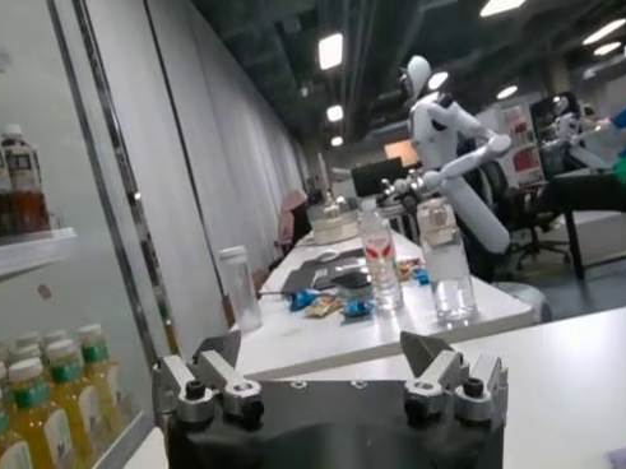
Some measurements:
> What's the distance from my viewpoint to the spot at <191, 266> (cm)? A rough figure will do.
Depth: 267 cm.
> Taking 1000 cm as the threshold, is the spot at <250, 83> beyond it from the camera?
No
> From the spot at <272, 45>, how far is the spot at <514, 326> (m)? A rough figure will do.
Around 5.63 m.
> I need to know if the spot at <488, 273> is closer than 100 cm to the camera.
No
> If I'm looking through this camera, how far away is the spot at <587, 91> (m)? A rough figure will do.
Estimated at 6.51 m.
